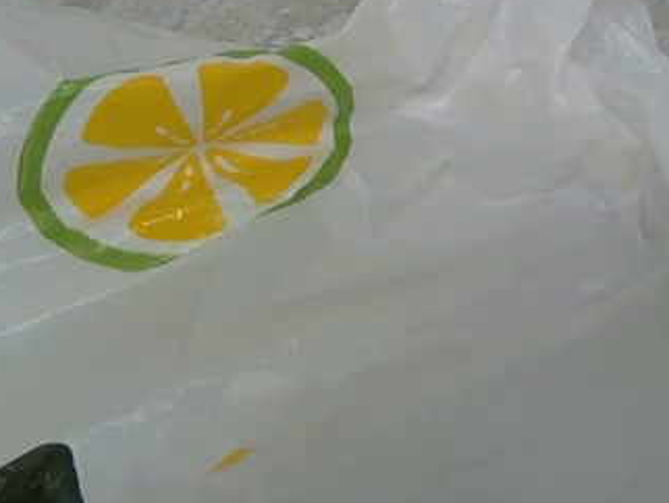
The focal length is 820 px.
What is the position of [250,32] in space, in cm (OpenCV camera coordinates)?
(-2.5, -6.7, 25.2)

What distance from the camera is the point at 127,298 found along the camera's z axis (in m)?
0.177

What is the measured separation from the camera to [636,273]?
0.554 feet

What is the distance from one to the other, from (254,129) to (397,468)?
0.229 ft

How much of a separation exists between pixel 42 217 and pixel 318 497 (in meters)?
0.074

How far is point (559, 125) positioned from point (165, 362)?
0.099 m

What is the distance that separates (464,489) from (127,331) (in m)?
0.076

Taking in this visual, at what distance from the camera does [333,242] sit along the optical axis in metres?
0.187

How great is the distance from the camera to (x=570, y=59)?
176mm

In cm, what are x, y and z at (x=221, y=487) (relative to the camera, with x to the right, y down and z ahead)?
(-2.0, 4.2, 15.4)

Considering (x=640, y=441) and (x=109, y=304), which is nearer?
(x=640, y=441)

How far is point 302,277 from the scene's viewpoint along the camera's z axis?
0.603ft

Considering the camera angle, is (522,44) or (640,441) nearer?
(640,441)

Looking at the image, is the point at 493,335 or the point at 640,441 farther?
the point at 493,335

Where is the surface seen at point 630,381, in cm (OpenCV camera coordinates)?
(5.7, 2.5, 15.3)

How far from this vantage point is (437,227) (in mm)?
186

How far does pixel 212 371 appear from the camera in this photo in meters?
0.171

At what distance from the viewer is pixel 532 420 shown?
0.152 meters

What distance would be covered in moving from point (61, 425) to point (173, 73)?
0.233ft

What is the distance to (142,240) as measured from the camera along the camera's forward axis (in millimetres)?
169

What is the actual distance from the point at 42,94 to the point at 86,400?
0.060 meters
